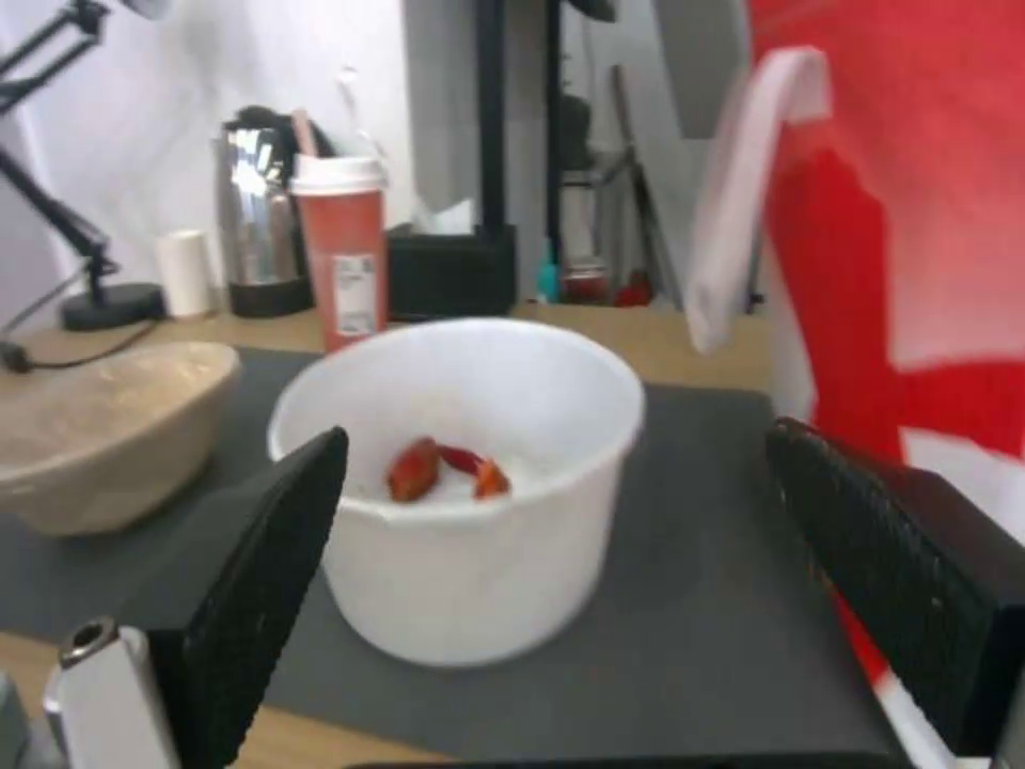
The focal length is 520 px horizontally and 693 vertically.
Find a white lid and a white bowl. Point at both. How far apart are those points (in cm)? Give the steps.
White lid: pixel (340, 176), depth: about 45.8 cm
White bowl: pixel (470, 555), depth: about 24.3 cm
Difference across the image: about 24.2 cm
Depth difference = 45.8 - 24.3 = 21.5 cm
Straight-line distance = sqrt(difference across the image^2 + depth difference^2) = sqrt(24.2^2 + 21.5^2) = 32.4 cm
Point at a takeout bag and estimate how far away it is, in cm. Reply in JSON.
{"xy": [909, 268], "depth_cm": 20.3}
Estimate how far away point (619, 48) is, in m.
2.669
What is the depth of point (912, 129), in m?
0.197
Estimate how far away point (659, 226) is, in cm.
270.8
